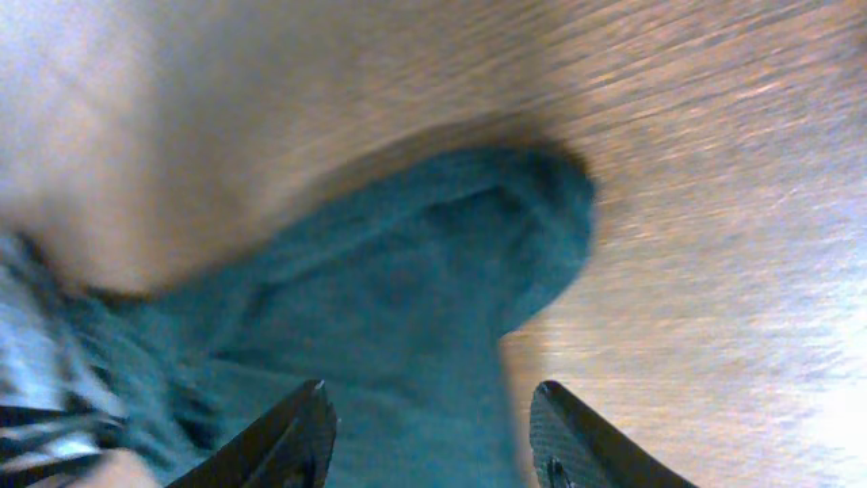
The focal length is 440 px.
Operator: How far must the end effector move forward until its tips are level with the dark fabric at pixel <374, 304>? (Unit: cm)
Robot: 10.9
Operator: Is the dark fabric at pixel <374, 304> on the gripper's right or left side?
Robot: left
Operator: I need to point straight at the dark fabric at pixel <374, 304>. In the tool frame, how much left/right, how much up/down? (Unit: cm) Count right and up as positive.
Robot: [-2.7, -4.4]
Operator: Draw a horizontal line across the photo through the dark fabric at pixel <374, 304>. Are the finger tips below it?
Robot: yes
